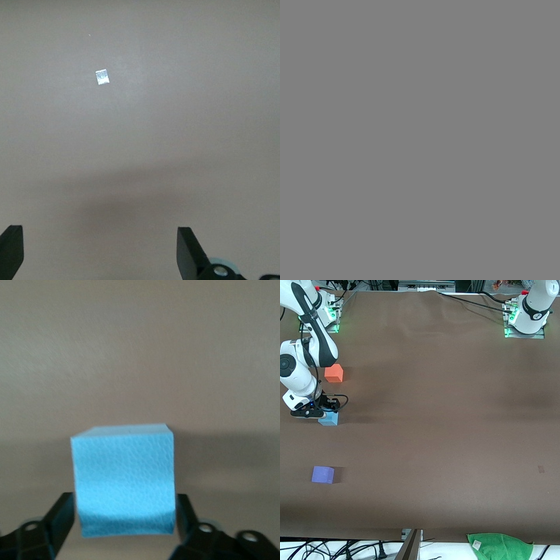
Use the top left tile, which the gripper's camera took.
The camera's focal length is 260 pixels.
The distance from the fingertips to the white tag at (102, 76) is 18 inches.
